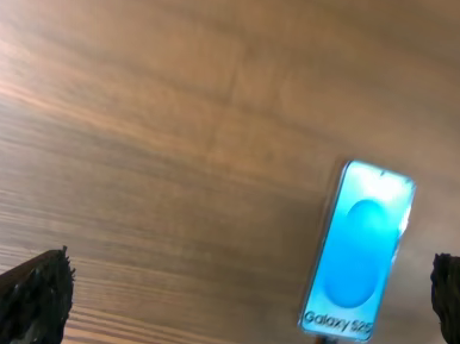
### Tell me whether the jaws would still fall short of the phone at (375, 191) once pushed 32 cm along their axis.
A: Yes
B: No
B

### Determine if the phone at (375, 191) is positioned left of the end effector.
A: No
B: Yes
A

